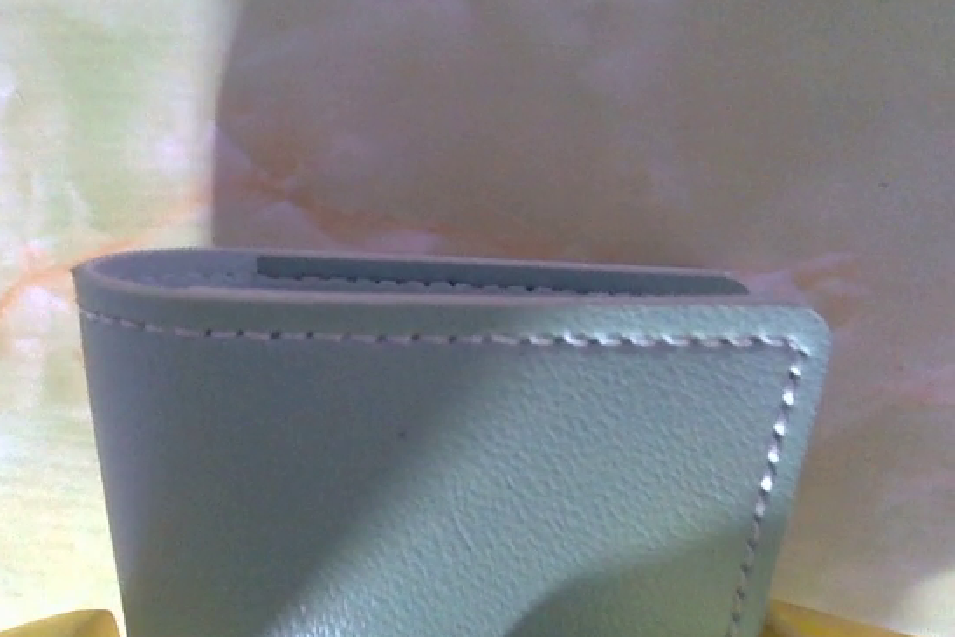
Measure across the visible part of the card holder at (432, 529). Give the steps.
Real span ≈ 6.5 cm
Edge pixels: (109, 519), (788, 519)
Apparent span = 788 − 109 = 679 px
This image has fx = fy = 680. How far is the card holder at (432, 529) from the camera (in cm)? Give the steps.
Depth = focal length × real span ÷ apparent span = 680 × 6.5 ÷ 679 = 6.5 cm
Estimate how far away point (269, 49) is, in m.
0.077
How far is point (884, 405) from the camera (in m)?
0.083
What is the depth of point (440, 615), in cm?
6.3
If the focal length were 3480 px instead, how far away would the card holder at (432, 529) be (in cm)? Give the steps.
Depth = focal length × real span ÷ apparent span = 3480 × 6.5 ÷ 679 = 33.3 cm
